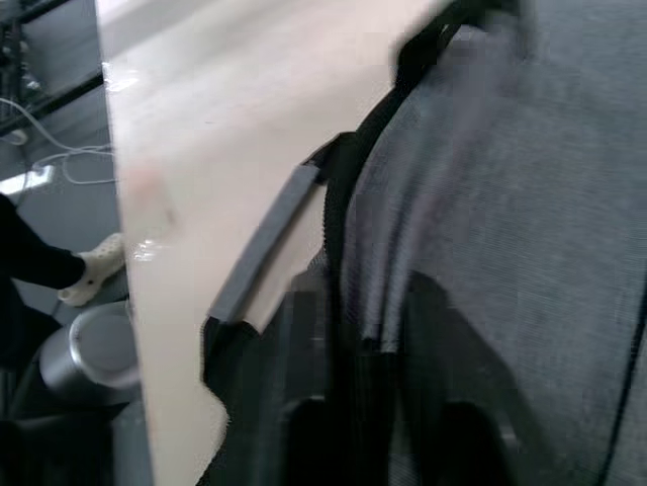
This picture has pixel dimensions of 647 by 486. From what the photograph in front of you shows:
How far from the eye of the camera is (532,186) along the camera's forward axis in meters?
0.109

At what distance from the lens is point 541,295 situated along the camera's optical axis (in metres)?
0.094

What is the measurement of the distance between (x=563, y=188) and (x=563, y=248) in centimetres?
2.1

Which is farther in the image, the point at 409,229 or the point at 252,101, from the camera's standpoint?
the point at 252,101

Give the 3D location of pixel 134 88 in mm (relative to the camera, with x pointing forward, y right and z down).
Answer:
(306, -144, -122)

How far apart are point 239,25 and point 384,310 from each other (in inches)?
12.06

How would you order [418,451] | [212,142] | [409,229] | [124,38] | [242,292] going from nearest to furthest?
1. [418,451]
2. [409,229]
3. [242,292]
4. [212,142]
5. [124,38]

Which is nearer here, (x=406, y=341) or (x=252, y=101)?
(x=406, y=341)

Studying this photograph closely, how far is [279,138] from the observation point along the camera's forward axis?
0.782 feet

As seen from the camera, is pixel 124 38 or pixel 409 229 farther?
pixel 124 38

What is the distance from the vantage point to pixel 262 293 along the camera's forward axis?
7.52 inches

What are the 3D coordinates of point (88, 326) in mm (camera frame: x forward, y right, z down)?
(359, -210, 74)

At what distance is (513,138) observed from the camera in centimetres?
12.1

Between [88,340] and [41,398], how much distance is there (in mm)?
54

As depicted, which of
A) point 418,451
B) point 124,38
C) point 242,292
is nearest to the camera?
point 418,451

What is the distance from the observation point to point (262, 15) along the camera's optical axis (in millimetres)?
309

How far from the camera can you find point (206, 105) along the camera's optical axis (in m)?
0.272

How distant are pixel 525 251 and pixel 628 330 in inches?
1.08

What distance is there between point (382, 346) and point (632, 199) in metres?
0.084

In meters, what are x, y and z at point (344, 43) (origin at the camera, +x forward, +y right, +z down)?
(0.266, 0.017, -0.137)

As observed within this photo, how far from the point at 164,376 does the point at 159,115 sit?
18.6 centimetres

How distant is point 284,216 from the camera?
0.684 ft

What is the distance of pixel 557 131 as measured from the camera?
4.83 inches
